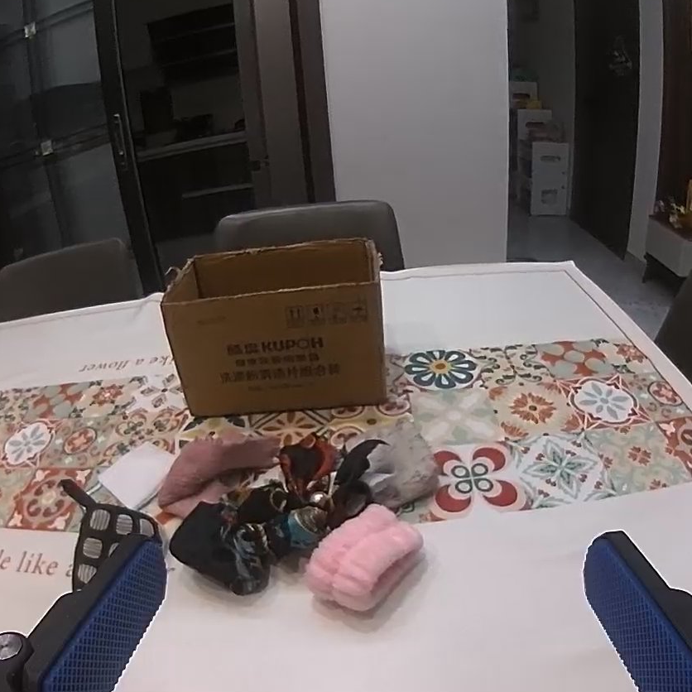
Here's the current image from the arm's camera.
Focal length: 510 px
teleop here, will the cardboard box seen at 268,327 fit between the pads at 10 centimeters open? no
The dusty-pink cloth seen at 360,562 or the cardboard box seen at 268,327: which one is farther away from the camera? the cardboard box
